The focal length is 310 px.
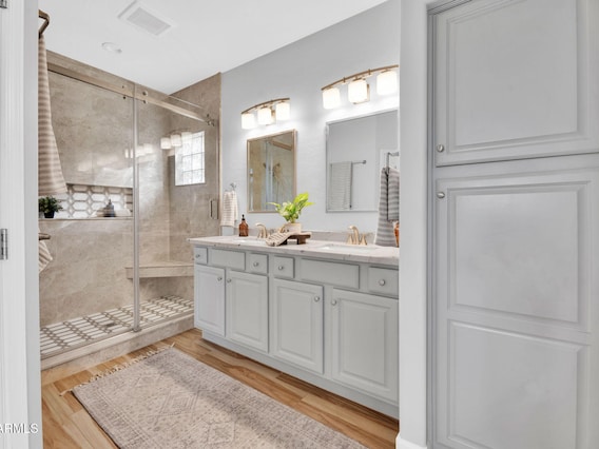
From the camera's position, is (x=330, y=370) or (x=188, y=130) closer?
(x=330, y=370)

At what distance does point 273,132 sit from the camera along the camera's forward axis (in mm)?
2914

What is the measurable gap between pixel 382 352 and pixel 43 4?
3.34 m

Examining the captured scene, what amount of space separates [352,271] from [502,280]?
756 millimetres

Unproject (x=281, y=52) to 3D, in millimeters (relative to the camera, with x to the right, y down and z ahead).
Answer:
(-170, -1604, 2859)

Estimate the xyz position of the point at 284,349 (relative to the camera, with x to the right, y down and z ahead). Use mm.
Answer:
(-104, 858, 2111)

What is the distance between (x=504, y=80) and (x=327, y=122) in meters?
1.49

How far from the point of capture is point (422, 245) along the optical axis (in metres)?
1.35

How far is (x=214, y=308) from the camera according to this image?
8.48 ft

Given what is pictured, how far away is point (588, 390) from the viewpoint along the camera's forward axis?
1088mm

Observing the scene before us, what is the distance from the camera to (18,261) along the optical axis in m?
0.92

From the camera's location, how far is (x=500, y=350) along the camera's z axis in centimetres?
123

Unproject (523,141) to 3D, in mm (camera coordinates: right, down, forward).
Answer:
(853, -315, 1169)

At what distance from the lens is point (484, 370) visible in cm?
126

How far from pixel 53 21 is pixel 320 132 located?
229 centimetres

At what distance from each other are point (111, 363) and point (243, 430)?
55.7 inches

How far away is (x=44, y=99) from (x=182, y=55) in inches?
80.0

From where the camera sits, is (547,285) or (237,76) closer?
(547,285)

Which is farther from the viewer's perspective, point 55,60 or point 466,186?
point 55,60

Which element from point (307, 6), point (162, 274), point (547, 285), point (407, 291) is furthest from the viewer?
point (162, 274)

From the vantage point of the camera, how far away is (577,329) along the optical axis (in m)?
1.10

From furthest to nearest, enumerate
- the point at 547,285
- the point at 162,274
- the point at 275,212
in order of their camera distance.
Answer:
1. the point at 162,274
2. the point at 275,212
3. the point at 547,285

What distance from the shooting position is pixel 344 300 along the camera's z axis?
1826 millimetres
